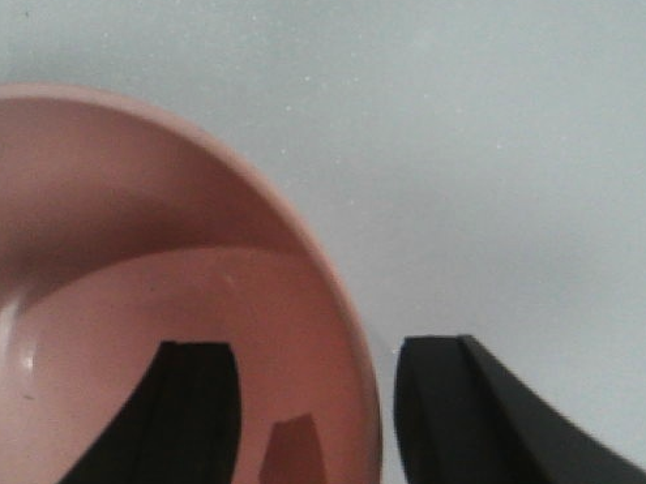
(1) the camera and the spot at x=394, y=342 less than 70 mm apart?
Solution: Nope
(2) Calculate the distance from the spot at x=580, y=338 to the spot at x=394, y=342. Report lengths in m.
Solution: 0.049
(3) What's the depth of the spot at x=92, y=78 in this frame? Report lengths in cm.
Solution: 17.9
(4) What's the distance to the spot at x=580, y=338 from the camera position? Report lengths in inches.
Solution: 6.8
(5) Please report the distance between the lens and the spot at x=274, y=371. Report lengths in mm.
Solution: 154
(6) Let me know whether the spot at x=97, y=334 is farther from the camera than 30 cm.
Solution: Nope
